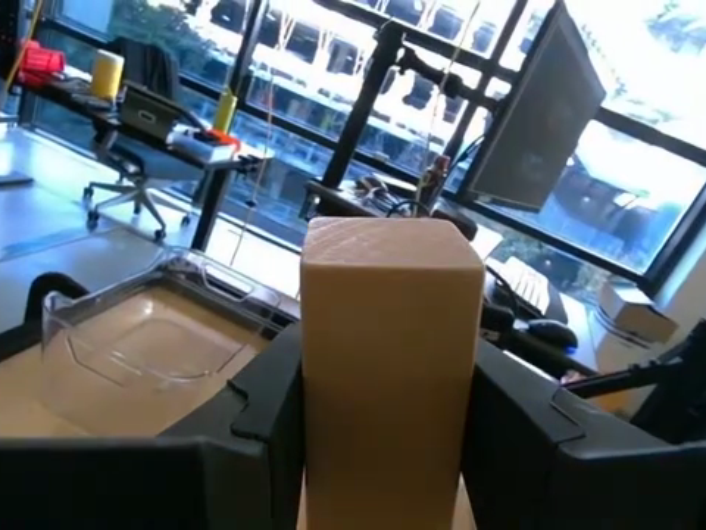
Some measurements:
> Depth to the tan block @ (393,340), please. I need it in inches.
Roughly 3.1in.
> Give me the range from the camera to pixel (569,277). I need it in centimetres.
It's roughly 356.0cm from the lens.
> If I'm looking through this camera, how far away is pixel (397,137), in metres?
Roughly 3.278m from the viewpoint.
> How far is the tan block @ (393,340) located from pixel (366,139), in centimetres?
Around 334.9cm.
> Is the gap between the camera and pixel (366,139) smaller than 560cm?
yes
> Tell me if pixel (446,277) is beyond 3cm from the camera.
yes
